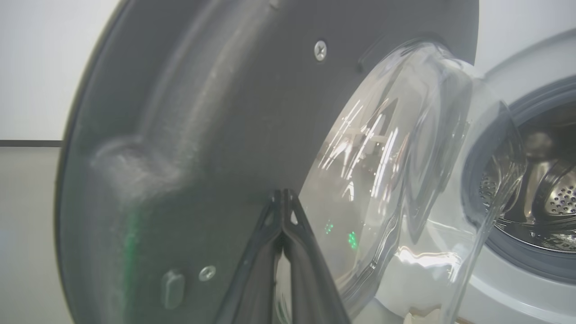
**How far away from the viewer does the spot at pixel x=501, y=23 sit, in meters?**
0.293

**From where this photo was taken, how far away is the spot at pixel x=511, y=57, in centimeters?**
29.4

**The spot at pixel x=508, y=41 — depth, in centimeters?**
29.3

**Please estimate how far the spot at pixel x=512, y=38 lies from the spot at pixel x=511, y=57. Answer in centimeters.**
2.6

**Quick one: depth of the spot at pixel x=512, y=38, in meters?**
0.290

